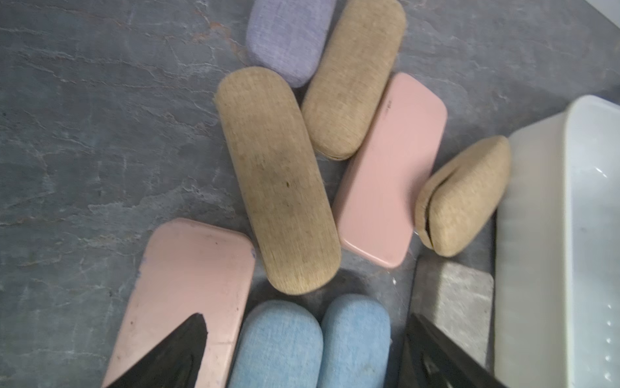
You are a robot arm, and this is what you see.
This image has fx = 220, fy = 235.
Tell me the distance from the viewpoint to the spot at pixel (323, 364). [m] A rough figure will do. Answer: 0.16m
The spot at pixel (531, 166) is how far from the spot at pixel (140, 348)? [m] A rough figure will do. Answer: 0.36m
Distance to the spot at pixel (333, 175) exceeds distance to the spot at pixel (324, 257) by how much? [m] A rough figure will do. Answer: 0.04m
